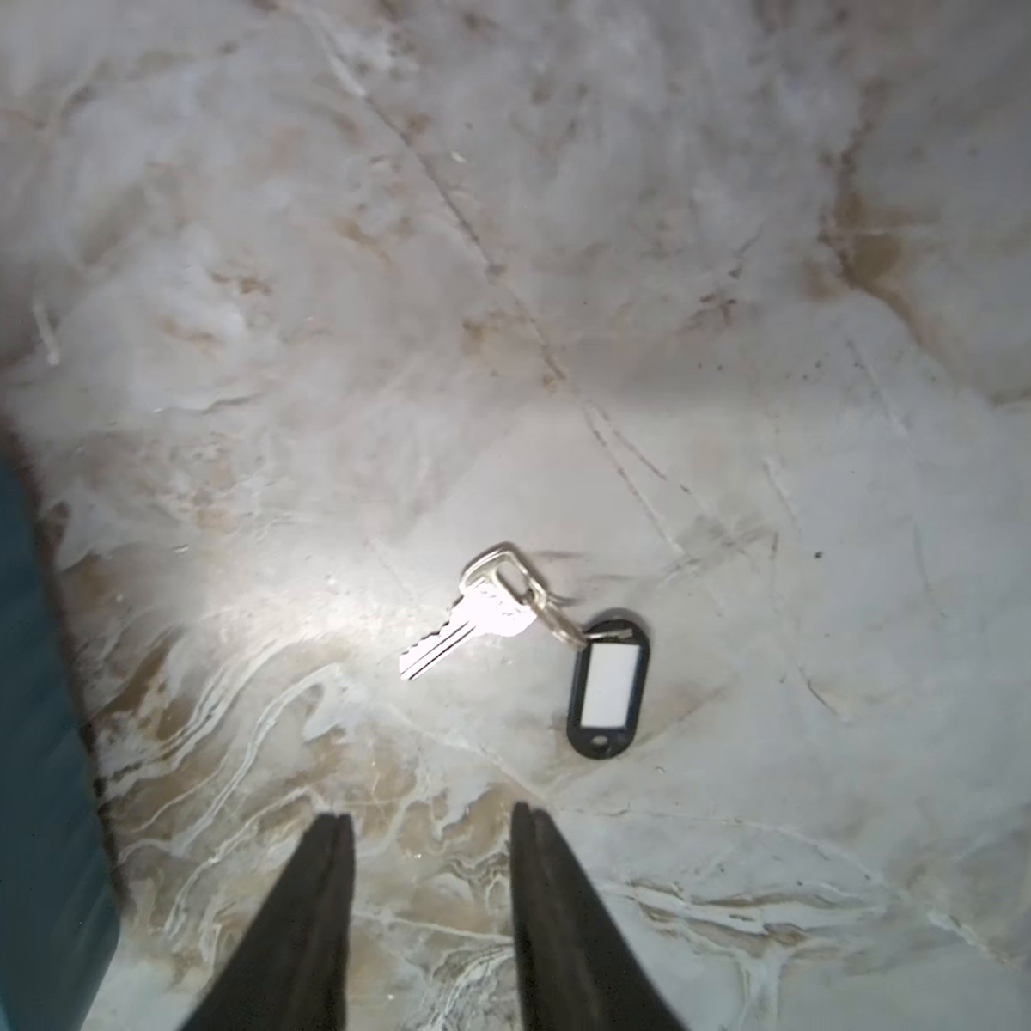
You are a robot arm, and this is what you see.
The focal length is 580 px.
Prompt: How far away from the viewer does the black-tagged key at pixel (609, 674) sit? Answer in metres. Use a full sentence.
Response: The black-tagged key at pixel (609, 674) has a depth from the camera of 0.179 m.

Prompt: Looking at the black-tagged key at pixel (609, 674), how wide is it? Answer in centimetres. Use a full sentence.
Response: The width of the black-tagged key at pixel (609, 674) is 2.2 cm.

